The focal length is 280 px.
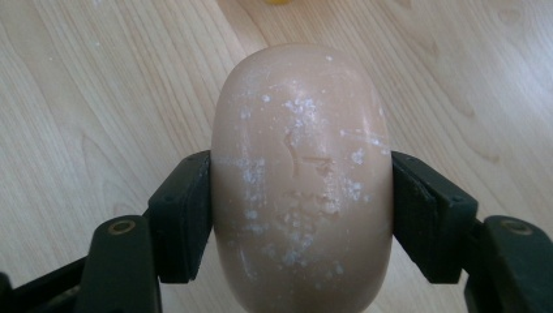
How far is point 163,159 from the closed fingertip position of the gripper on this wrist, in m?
0.099

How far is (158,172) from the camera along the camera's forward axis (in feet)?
0.567

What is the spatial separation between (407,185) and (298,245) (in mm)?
34

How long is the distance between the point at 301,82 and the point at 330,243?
0.041 metres

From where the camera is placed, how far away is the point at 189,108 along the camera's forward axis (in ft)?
0.578

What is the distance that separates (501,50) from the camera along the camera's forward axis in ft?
0.616

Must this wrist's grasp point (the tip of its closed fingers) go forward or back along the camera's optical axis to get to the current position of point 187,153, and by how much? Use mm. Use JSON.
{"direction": "forward", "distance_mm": 62}

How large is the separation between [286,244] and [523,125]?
20.2 centimetres

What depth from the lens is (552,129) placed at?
7.31 inches

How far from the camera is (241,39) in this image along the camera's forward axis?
0.180 metres

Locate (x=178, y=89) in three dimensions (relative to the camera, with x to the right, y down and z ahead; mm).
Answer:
(-61, -42, 177)

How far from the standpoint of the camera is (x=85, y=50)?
17.5 cm

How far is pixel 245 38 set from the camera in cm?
18.1

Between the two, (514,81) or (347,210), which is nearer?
(347,210)

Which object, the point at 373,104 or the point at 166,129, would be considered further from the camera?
the point at 166,129

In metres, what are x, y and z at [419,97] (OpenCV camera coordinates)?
(0.093, -0.038, 0.183)

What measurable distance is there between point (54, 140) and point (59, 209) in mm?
42

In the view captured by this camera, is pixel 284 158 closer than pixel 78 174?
Yes

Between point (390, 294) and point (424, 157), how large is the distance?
89 millimetres

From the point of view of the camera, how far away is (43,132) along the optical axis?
0.561 feet

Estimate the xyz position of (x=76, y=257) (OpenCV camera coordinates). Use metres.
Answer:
(-0.119, 0.060, 0.168)

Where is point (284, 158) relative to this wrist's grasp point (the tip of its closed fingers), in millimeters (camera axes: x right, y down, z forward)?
(-7, -6, -43)

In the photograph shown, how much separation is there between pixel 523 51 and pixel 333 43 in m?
0.128

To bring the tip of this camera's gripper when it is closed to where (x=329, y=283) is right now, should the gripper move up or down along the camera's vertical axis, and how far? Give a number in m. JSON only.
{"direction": "down", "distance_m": 0.025}

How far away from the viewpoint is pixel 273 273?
7.0cm
